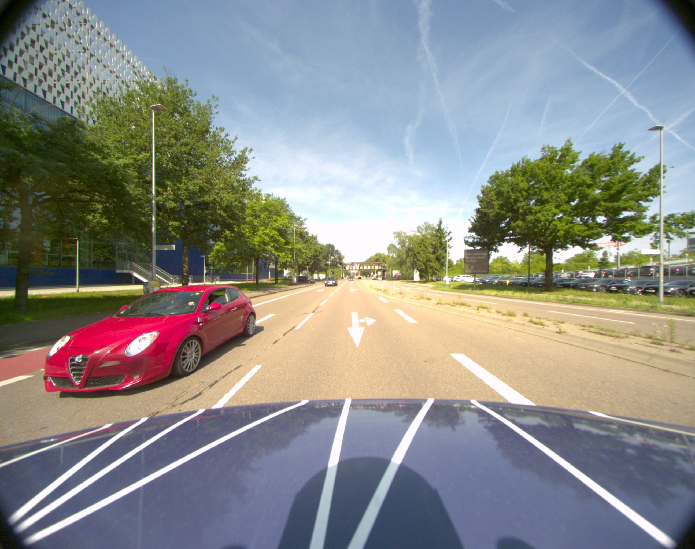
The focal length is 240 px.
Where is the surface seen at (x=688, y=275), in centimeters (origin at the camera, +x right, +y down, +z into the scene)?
(3767, -14, 2710)

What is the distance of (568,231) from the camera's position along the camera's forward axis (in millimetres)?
17811

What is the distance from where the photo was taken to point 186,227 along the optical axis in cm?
1855

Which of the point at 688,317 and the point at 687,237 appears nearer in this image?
the point at 688,317

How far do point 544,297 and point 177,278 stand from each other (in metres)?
46.5

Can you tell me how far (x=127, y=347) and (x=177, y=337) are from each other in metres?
0.59

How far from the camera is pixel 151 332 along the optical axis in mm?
3839

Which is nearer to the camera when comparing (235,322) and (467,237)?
(235,322)

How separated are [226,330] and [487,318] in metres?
7.63

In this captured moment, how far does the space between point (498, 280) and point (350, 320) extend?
37271 mm

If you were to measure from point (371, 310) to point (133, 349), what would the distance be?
9.00 meters

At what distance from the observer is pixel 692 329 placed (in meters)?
7.79

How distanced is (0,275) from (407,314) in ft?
103

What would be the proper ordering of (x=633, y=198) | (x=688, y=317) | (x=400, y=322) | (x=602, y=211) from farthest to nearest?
1. (x=602, y=211)
2. (x=633, y=198)
3. (x=688, y=317)
4. (x=400, y=322)

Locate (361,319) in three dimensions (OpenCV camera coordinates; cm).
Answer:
(46, 160, 926)

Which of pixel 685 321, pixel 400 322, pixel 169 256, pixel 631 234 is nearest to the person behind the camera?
pixel 400 322

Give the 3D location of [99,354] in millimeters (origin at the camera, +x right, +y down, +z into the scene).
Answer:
(-3379, 1041, 3300)

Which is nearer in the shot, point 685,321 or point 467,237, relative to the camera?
point 685,321

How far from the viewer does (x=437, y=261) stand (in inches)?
1976

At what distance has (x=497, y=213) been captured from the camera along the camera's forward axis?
21.8 meters

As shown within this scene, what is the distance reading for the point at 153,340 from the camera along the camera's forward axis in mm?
3632

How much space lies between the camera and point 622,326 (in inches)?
317

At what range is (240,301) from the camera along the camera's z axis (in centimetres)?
639
